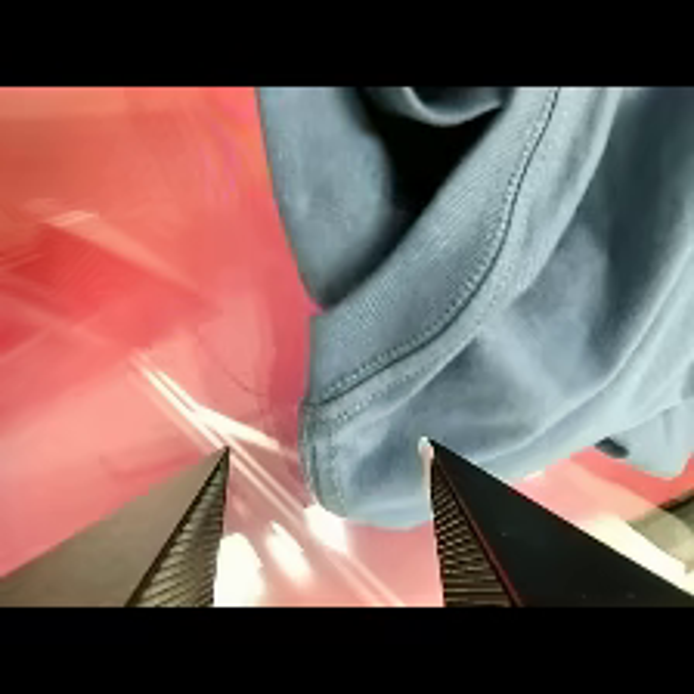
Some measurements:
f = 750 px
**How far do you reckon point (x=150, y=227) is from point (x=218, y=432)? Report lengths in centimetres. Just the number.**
6.0

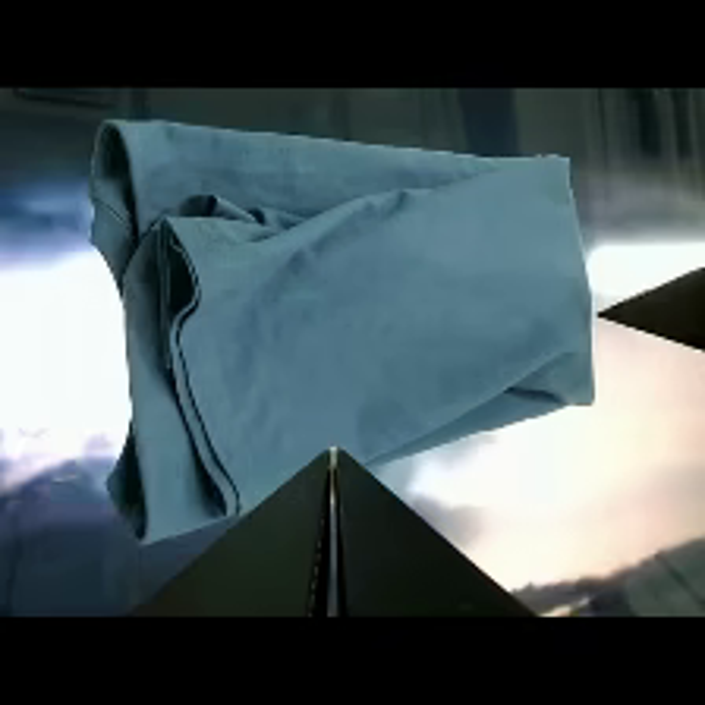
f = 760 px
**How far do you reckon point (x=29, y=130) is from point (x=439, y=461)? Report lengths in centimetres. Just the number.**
31.3

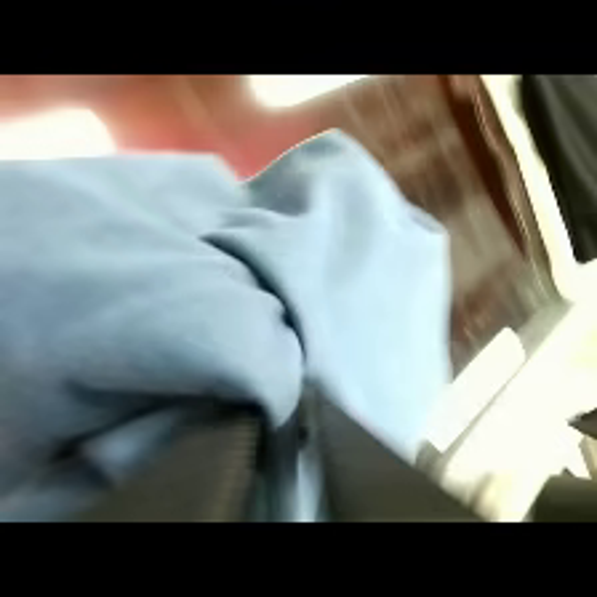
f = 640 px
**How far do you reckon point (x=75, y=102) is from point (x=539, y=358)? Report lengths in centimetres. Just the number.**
59.0

